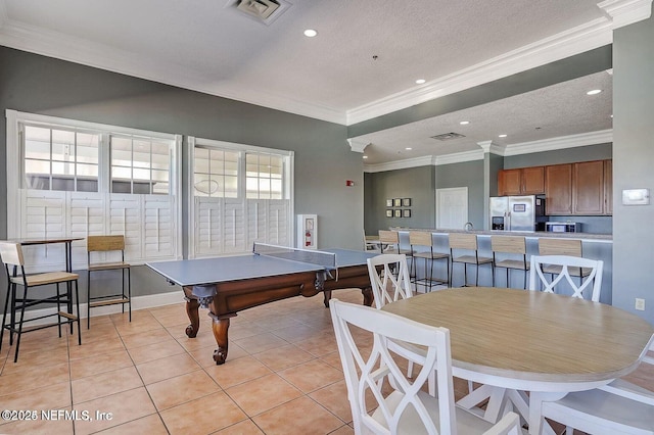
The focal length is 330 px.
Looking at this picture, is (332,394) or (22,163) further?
(22,163)

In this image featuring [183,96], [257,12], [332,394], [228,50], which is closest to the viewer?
[332,394]

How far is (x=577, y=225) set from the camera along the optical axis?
6.43 meters

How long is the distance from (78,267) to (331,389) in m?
3.33

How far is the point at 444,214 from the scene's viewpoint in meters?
8.42

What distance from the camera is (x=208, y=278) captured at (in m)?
2.38

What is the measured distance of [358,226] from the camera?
654 centimetres

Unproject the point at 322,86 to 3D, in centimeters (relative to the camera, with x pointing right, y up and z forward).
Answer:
(-7, 196, 491)

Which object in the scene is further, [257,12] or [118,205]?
[118,205]

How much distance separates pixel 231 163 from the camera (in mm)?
5043

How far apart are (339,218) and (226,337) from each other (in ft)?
12.8

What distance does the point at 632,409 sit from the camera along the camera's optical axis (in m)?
1.28

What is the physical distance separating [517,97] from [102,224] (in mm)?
5285

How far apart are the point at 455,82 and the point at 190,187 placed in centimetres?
394

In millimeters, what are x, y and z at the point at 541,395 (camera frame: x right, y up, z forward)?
(848, -706, 1301)

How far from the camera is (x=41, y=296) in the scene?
12.0 feet

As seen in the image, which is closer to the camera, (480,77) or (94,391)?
(94,391)

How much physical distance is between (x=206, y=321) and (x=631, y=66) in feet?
16.1

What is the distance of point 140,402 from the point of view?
2113 mm

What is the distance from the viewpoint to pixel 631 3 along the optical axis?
9.52ft

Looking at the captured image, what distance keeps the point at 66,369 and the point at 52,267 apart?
159cm

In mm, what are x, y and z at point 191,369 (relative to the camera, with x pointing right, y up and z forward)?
(-1064, -1193, 2582)

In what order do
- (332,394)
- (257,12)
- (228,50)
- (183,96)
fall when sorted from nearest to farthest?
(332,394) → (257,12) → (228,50) → (183,96)
